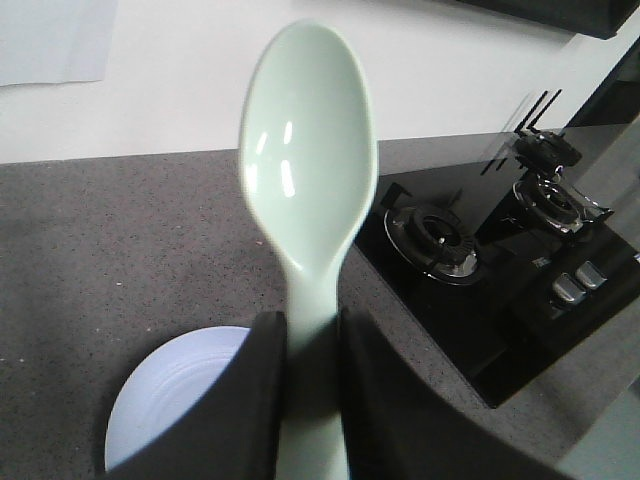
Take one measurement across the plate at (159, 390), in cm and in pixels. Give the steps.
Actual size ≈ 14.9 cm
Endpoints: (105, 442), (228, 326)
Size in pixels = √((228 - 105)² + (442 - 326)²) = 169 px
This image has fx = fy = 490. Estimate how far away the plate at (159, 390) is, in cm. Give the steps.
Distance = focal length · actual size / size in pixels = 490 · 14.9 / 169 = 43.2 cm
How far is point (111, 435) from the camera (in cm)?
37.6
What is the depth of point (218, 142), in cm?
74.4
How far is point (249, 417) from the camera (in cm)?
7.3
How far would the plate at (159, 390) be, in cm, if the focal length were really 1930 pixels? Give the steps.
Distance = focal length · actual size / size in pixels = 1930 · 14.9 / 169 = 170.2 cm
